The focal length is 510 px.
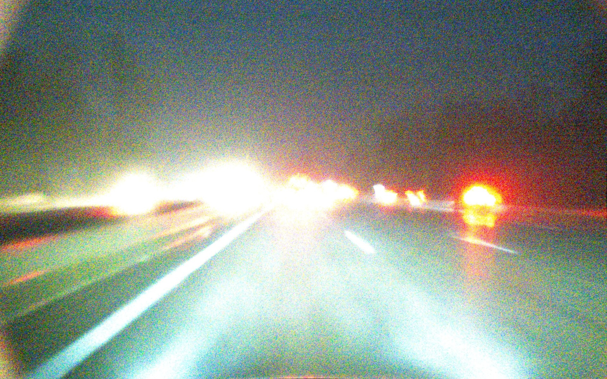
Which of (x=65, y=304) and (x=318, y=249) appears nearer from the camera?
(x=65, y=304)

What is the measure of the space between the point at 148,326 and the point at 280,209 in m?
25.5

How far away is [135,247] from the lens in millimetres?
10593

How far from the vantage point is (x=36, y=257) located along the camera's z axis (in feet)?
21.4

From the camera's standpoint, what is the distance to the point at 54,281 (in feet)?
23.0

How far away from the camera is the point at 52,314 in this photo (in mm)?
6252

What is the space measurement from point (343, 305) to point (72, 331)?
331cm

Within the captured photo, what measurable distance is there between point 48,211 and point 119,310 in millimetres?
5360

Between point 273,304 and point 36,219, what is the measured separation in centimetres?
604

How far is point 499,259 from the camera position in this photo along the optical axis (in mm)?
11812

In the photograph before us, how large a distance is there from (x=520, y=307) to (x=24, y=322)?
6.18 metres

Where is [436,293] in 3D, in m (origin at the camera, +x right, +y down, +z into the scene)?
(1.91, 1.53, 7.63)

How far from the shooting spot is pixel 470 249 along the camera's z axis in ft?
44.9

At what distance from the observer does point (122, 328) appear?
5611mm

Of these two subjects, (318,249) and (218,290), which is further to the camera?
(318,249)

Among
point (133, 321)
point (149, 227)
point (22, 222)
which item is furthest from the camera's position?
point (149, 227)

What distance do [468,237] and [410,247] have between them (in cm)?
410

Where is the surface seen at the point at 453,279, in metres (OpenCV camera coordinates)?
(2.58, 1.58, 9.07)

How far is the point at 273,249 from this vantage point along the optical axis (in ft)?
41.6

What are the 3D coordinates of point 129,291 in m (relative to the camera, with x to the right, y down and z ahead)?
(-2.68, 1.50, 7.65)

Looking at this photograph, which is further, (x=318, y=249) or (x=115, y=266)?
(x=318, y=249)

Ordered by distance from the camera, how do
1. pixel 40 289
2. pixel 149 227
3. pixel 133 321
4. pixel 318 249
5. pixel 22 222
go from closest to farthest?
1. pixel 133 321
2. pixel 40 289
3. pixel 22 222
4. pixel 149 227
5. pixel 318 249

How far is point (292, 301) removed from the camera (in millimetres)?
6978
